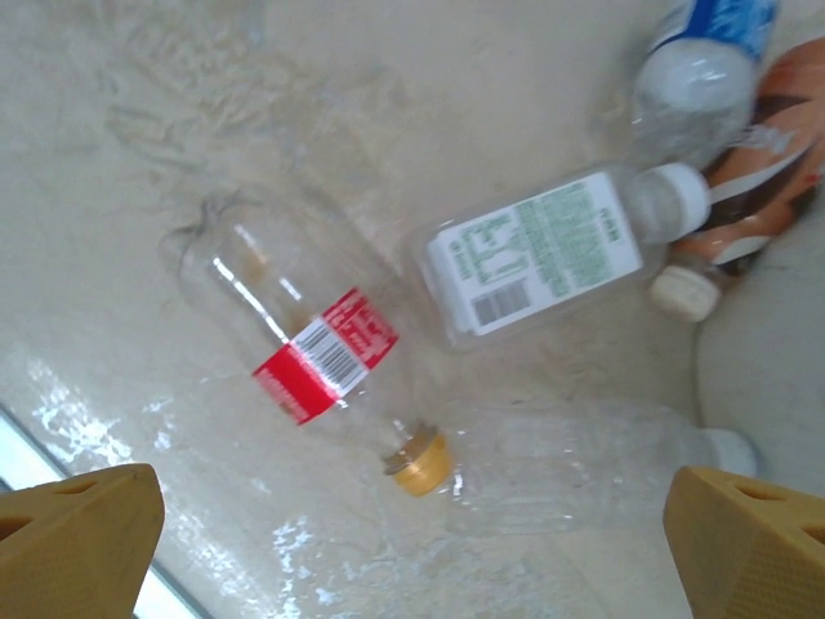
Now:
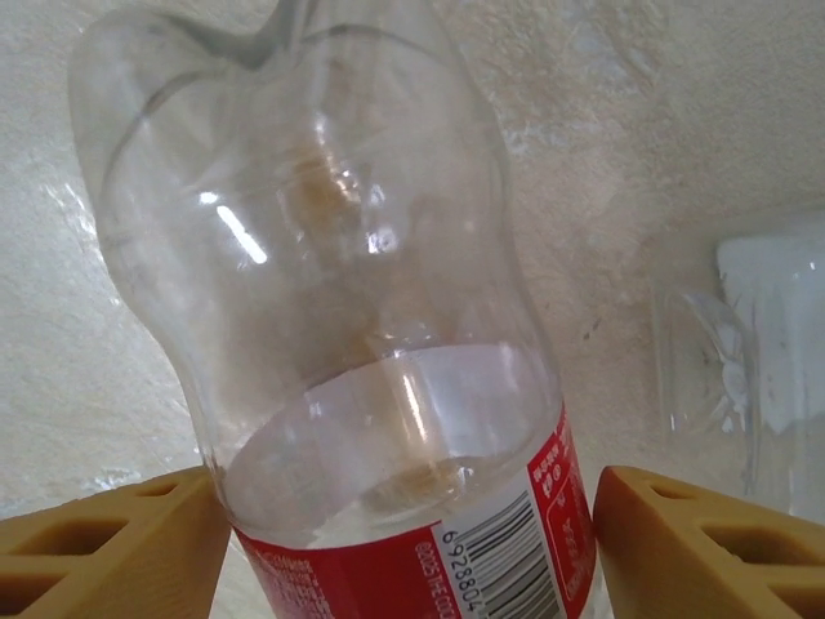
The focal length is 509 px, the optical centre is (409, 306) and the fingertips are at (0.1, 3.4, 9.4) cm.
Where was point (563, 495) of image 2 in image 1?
[349, 325]
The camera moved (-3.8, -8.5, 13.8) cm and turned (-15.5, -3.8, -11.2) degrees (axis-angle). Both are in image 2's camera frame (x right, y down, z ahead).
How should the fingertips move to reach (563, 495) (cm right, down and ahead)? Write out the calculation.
In image 1: (349, 325)
Lens distortion: small
Corrected for the turn = (349, 325) rotated by (15.5, 3.8, 11.2) degrees = (393, 177)
Shift in y = 177 - 495 = -318 px
Pixels from centre = 177 - 306 = -129 px
Depth = (focal length * move down - pixels from centre * move ahead) / shift = (509 * (-8.5) - (-129) * 13.8) / (-318) = (-4326.5 - (-1780.2)) / (-318) = -2546.3 / (-318) = 8.0 cm
Right of the camera = (x - centre x) * depth / focal length = (563 - 409) * 8.0 / 509 = 2.4 cm
Down from the camera = (y - centre y) * depth / focal length = (495 - 306) * 8.0 / 509 = 3.0 cm
From the fingertips = (right, down, depth) - fingertips = (2.4, 3.0, 8.0) - (0.1, 3.4, 9.4) = (2.3, -0.4, -1.4) cm
Is that point where the fingertips would close? maybe
